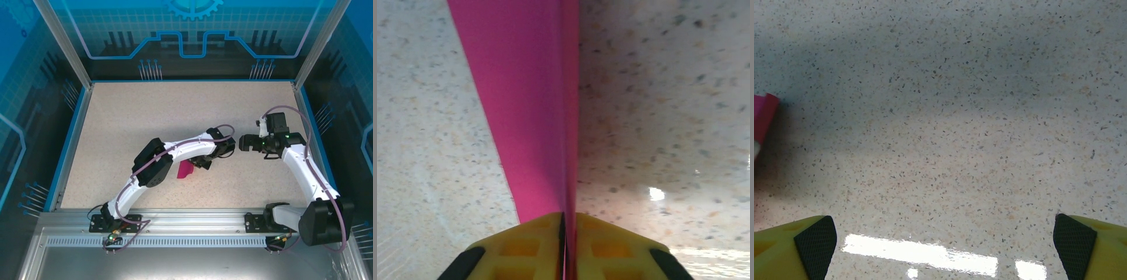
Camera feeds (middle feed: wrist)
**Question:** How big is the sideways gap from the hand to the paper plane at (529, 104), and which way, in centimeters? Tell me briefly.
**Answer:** Roughly 1.8 centimeters to the left.

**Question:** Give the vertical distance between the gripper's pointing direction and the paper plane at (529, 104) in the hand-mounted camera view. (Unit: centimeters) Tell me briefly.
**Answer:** Should be 3.7 centimeters up.

